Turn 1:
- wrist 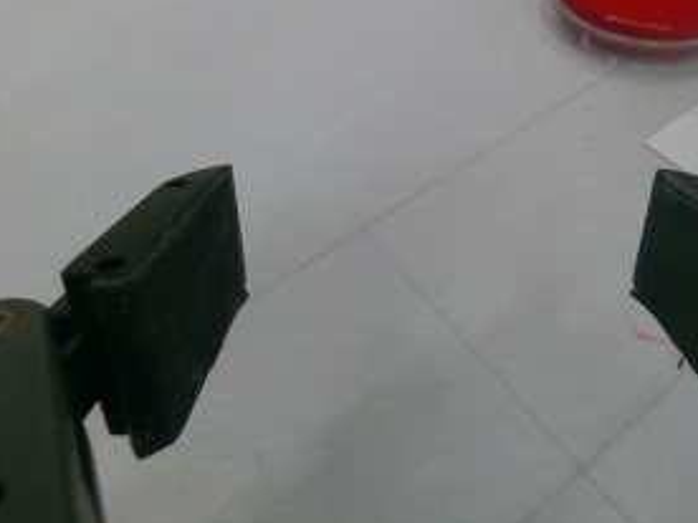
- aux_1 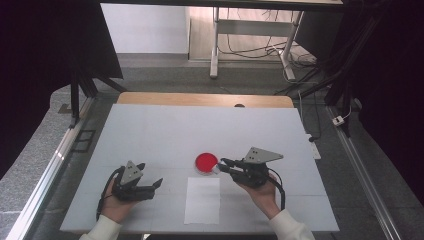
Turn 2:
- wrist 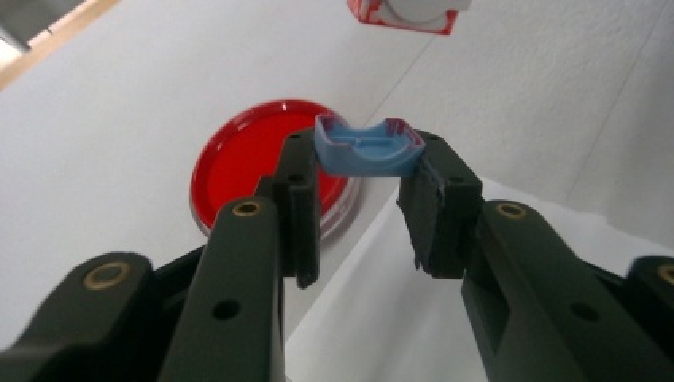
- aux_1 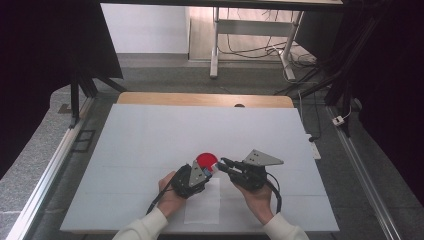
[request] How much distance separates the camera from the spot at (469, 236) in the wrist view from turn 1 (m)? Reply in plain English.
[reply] 0.166 m or so.
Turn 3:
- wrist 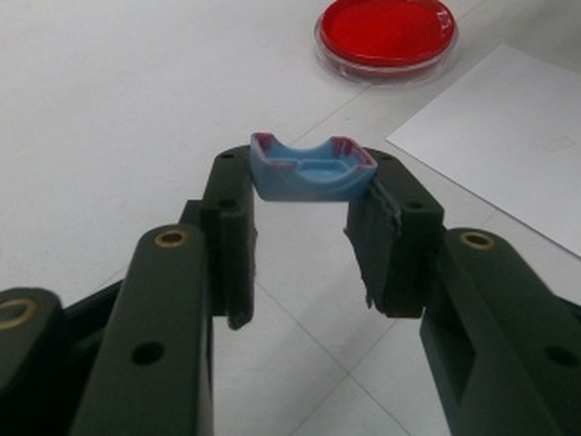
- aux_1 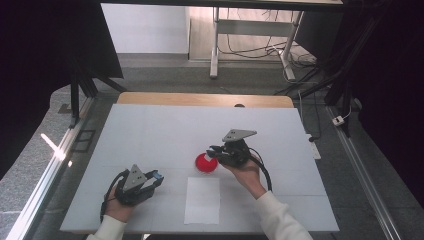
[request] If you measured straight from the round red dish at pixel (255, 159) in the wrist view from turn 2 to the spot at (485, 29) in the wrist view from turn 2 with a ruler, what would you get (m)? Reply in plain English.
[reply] Straight line: 0.143 m.
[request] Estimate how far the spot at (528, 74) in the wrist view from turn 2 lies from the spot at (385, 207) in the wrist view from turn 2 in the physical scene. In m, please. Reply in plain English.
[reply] My estimate is 0.097 m.
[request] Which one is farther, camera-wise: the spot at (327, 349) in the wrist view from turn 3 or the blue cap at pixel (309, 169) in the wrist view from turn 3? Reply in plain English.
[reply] I think the spot at (327, 349) in the wrist view from turn 3.
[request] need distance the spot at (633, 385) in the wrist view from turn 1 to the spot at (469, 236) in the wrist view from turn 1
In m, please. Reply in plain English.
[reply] Roughly 0.062 m in a straight line.
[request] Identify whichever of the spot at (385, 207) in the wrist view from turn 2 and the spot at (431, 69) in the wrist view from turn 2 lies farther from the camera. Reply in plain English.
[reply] The more distant is the spot at (431, 69) in the wrist view from turn 2.
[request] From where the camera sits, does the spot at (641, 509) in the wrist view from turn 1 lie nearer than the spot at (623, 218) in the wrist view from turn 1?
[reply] Yes
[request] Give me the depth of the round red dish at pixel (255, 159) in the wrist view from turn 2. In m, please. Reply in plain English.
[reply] 0.159 m from the camera.
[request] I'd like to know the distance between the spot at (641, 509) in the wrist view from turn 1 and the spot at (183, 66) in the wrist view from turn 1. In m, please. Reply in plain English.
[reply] roughly 0.220 m
